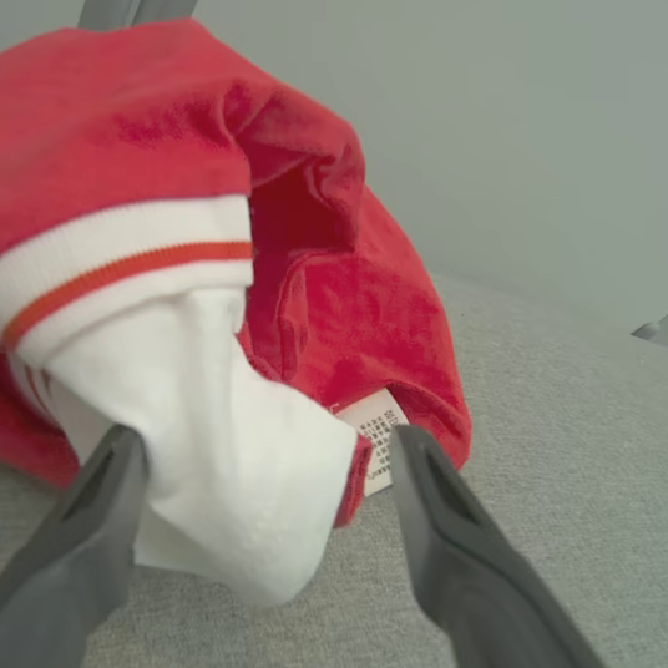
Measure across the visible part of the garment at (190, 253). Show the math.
Real size ≈ 10.7 cm
Edge pixels: (43, 476), (298, 93)
Apparent size = √((298 − 43)² + (476 − 93)²) = 460 px
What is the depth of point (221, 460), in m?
0.108
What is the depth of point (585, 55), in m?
0.585
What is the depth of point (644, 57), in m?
0.603
